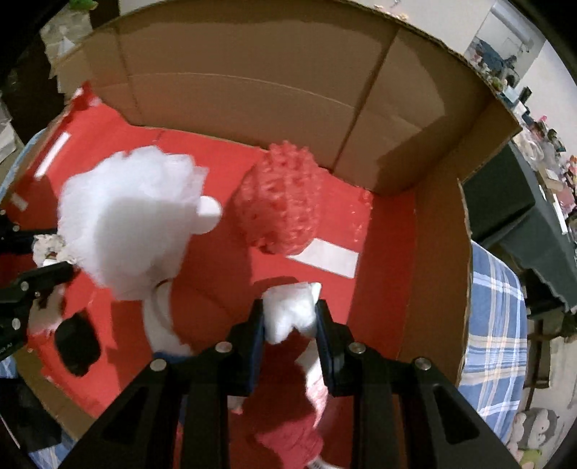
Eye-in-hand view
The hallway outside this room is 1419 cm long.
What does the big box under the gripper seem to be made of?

Brown cardboard

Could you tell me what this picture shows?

A black two-fingered gripper holds a small white piece above an open box with a red bottom that contains white, red and black soft-looking items.

Let me know whether the spot at [424, 124] is farther from the camera than 0.06 m. Yes or no?

yes

Depth-wise, the spot at [219, 98] or the white cotton-like tuft at [290, 310]: which comes first?

the white cotton-like tuft at [290, 310]

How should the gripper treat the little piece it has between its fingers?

Hold it with a light, steady grip, since it looks soft and could be squashed.

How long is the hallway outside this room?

The hallway outside this room is 1419 cm long.

what is distance of the spot at [225, 284] to the camera

0.137 m

